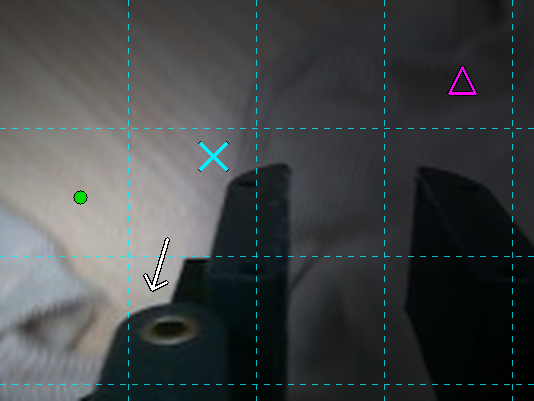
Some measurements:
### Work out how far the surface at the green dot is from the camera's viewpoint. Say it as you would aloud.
Fourteen centimetres.

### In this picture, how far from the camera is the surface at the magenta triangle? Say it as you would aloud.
Fourteen centimetres.

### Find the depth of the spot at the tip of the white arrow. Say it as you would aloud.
Thirteen centimetres.

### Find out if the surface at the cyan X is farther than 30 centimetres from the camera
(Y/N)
N.

